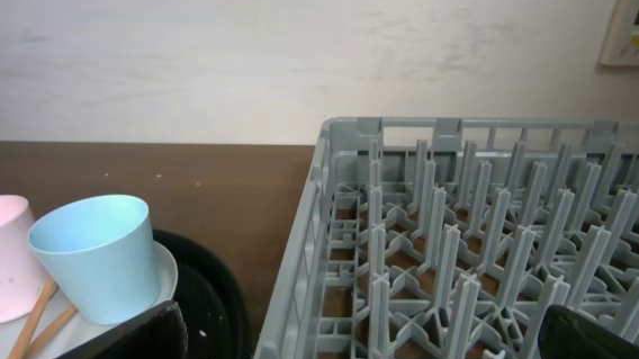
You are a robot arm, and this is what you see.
Operator: Say whether the arm needs to shift left or right to align with the wooden chopstick at column 43, row 339. Reply in plain English.
Robot: Easy: left.
Operator: How close are the fingertips to the blue cup at column 114, row 290, distance-wise in meters? Reply in plain English.
Robot: I estimate 0.258 metres.
Operator: Moving forward 0.18 metres along where it's aimed, does the hand stay short of the wooden chopstick at column 43, row 339? Answer yes or no.
Robot: No.
